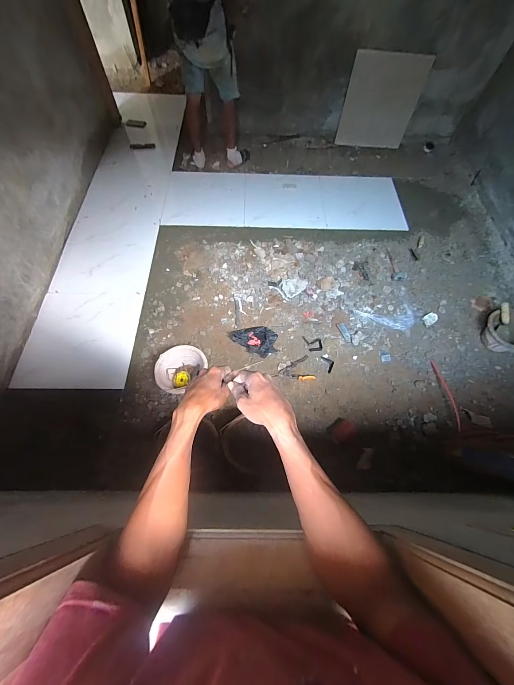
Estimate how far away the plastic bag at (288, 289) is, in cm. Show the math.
Edge pixels: (270, 288), (307, 282)
Physical span ≈ 24.8 cm
Apparent span = √((307 - 270)² + (288 - 282)²) = 37 px
Focal length ≈ 270 px
Distance from the camera = focal length · physical span / apparent span = 270 · 24.8 / 37 = 181.0 cm
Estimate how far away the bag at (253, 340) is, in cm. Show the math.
Edge pixels: (232, 331), (276, 351)
Physical span ≈ 29.2 cm
Apparent span = √((276 - 232)² + (351 - 331)²) = 48 px
Distance from the camera = focal length · physical span / apparent span = 270 · 29.2 / 48 = 164.2 cm
